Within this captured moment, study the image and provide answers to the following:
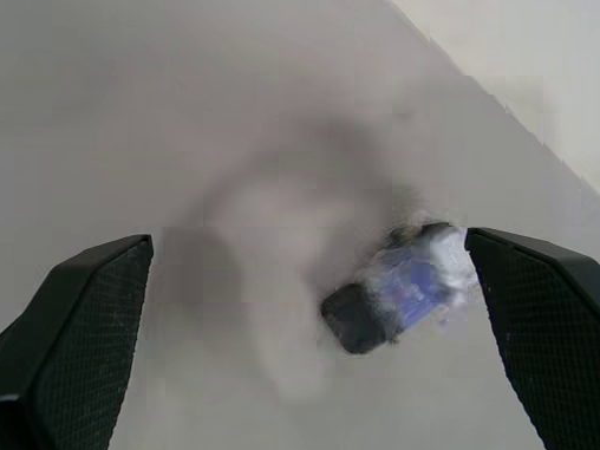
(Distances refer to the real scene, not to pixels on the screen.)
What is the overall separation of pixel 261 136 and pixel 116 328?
0.208ft

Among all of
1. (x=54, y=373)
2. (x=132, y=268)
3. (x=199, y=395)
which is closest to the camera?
(x=54, y=373)

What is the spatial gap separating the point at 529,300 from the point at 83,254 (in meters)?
0.078

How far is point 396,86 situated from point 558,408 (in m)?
0.092

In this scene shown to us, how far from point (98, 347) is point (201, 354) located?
4.3cm

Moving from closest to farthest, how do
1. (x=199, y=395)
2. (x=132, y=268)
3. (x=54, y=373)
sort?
(x=54, y=373)
(x=132, y=268)
(x=199, y=395)

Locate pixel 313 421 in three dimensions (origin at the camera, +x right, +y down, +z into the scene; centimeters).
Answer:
(0.3, 5.0, 12.2)

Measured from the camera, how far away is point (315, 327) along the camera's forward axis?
124mm

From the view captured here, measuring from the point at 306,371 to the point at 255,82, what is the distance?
0.254 feet

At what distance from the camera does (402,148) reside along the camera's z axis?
13.4 centimetres

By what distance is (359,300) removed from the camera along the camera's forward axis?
4.81 inches

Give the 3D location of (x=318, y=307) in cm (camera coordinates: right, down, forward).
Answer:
(0.5, 2.2, 12.5)

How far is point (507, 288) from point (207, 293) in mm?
67

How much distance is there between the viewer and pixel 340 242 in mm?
128

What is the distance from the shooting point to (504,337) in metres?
0.090

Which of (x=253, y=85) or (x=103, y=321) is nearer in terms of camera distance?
(x=103, y=321)

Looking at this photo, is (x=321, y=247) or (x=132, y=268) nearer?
(x=132, y=268)

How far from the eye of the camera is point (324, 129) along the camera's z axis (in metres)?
0.127

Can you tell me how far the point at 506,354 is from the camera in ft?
0.294

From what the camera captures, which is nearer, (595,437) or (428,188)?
(595,437)

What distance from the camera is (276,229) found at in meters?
0.123

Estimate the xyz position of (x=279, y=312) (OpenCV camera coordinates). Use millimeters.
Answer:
(-5, 23, 122)

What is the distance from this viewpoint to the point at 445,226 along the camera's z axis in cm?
12.5
